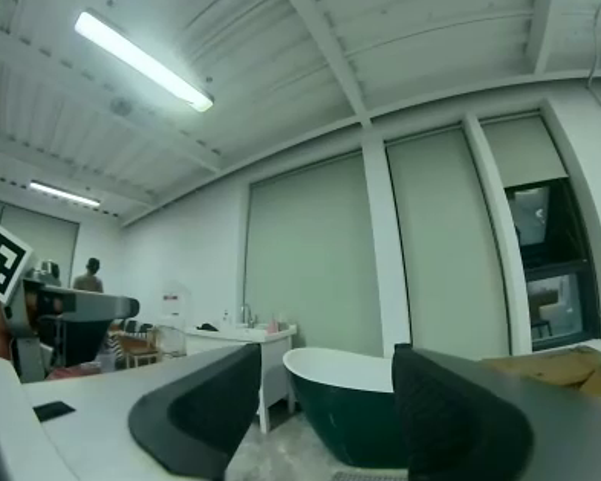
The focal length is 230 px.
The camera's distance to the point at (494, 119) comes out to 1.66 m.
The depth of the point at (350, 295) is 2.11 m.
The estimated depth of the point at (326, 246) from the camera is 2.37 m.
The depth of the point at (464, 214) is 1.72 m.
